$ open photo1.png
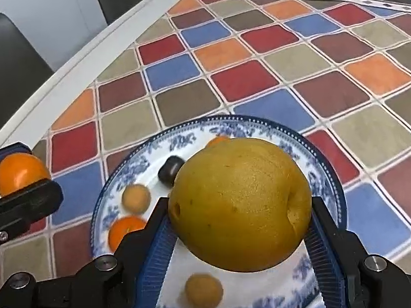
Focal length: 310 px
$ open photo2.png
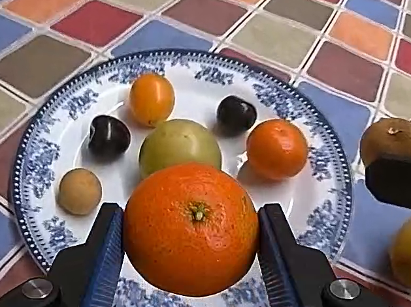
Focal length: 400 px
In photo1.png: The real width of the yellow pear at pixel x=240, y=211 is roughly 47 mm.
